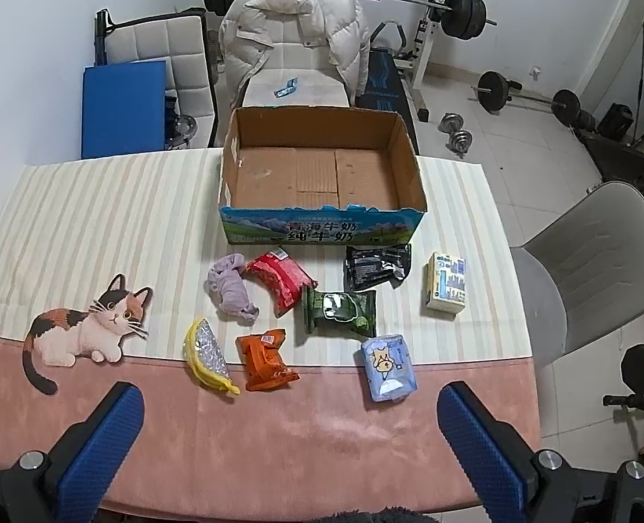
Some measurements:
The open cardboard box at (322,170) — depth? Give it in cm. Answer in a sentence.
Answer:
From where the picture was taken, the open cardboard box at (322,170) is about 71.7 cm away.
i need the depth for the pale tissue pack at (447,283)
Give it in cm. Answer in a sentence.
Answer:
By my estimate, the pale tissue pack at (447,283) is 58.9 cm from the camera.
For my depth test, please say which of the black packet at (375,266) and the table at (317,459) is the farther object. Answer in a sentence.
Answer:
Out of the black packet at (375,266) and the table at (317,459), the one further from the camera is the black packet.
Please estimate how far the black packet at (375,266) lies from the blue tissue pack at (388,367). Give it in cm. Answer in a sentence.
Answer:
distance from the black packet at (375,266) to the blue tissue pack at (388,367) is roughly 17.9 cm
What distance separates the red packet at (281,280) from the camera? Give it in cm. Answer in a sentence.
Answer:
The z-distance from the camera to the red packet at (281,280) is 57.5 cm.
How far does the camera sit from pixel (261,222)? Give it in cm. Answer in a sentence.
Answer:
The distance between the lens and pixel (261,222) is 56.6 cm.
